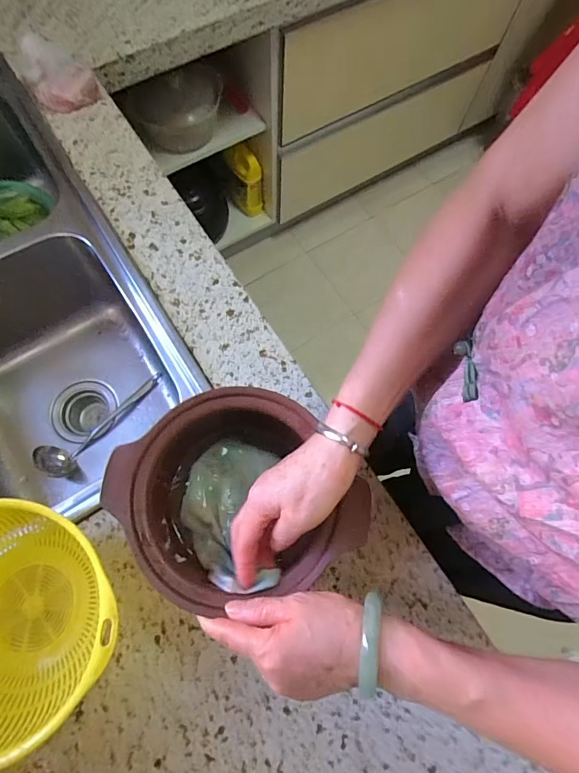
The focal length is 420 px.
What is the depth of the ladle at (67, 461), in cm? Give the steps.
Edges: (32, 460), (159, 381)
Actual size: about 25.2 cm
Size in the image = sqrt((159 - 32)^2 + (460 - 381)^2) = 150 px
Distance = focal length * actual size / size in the image = 420 * 25.2 / 150 = 70.6 cm
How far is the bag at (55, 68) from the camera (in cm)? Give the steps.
Edges: (18, 43), (101, 99)
Actual size: about 15.0 cm
Size in the image = sqrt((101 - 18)^2 + (99 - 43)^2) = 100 px
Distance = focal length * actual size / size in the image = 420 * 15.0 / 100 = 63.0 cm
